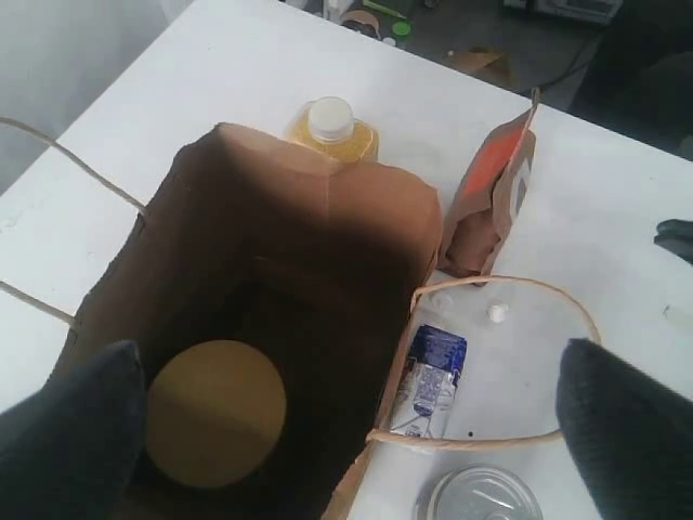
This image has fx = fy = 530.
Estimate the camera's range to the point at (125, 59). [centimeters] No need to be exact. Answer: 80
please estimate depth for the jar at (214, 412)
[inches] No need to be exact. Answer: 14
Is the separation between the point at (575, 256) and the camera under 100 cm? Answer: Yes
